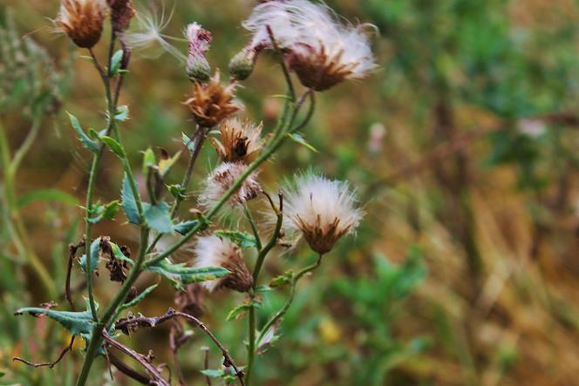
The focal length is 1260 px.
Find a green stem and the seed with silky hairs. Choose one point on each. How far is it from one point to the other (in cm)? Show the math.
Green stem: at (289, 298), depth ≈ 36.7 cm
Seed with silky hairs: at (320, 211), depth ≈ 36.5 cm
Offset in the image plane ≈ 2.7 cm
Depth offset = 36.7 - 36.5 = 0.2 cm
Distance = sqrt(offset in the image plane^2 + depth offset^2) = sqrt(2.7^2 + 0.2^2) = 2.7 cm
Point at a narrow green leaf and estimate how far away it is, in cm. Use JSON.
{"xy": [186, 273], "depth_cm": 34.5}
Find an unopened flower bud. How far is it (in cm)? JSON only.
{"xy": [198, 52], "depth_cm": 34.6}
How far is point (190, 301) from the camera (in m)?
0.416
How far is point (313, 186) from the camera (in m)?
0.375
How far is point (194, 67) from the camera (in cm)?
34.2
